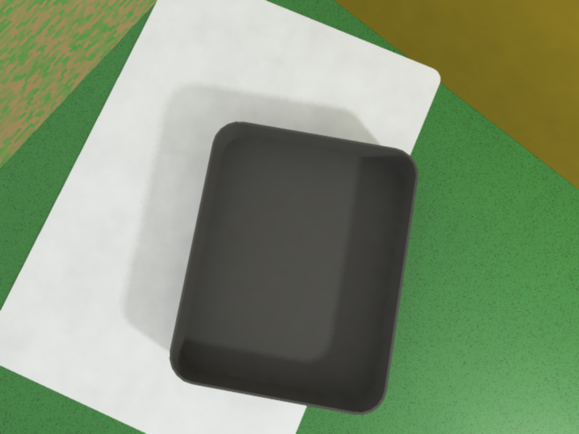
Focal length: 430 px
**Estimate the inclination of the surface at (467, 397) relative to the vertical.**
About 90°

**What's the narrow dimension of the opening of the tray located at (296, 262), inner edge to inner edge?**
About 23.5 cm

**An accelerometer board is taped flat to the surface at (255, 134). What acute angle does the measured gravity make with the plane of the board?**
About 1°

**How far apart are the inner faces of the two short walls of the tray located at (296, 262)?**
About 29.5 cm

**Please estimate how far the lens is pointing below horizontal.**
About 83°

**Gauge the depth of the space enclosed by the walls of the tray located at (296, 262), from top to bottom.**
About 5.2 cm

